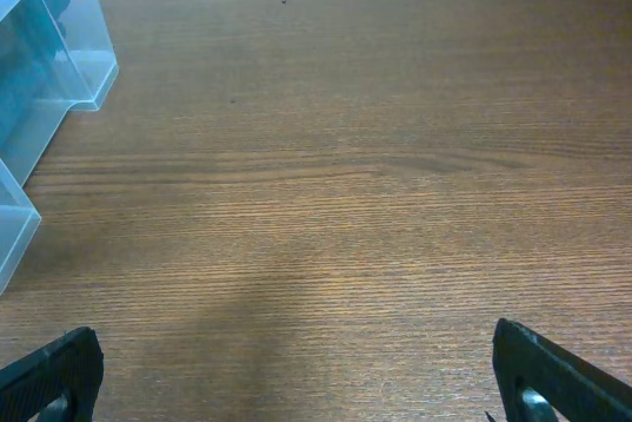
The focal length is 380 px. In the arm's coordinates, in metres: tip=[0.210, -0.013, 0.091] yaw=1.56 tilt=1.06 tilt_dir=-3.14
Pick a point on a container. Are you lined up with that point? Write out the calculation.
Container: at (14, 63)
Going straight down, the gripper lands at: (285, 412)
Error right in the picture ≈ -0.180 m
Error up in the picture ≈ 0.196 m
Picture right, in the arm's axes = (cos(yaw), sin(yaw)) = (cos(1.56), sin(1.56)) = (0.011, 1.000)
Picture up, in the arm's axes = (-sin(yaw), cos(yaw)) = (-1.000, 0.011)
Move = error right × picture right + error up × picture up = -0.180 × (0.011, 1.000) + 0.196 × (-1.000, 0.011) = (-0.198, -0.178) m
Goal = tip + move = (0.210, -0.013) + (-0.198, -0.178) = (0.012, -0.191) m
Length of the move = √((-0.198)² + (-0.178)²) = 0.266 m
Lined up (within 0.02 m)? 0.266 ≥ 0.02, so no
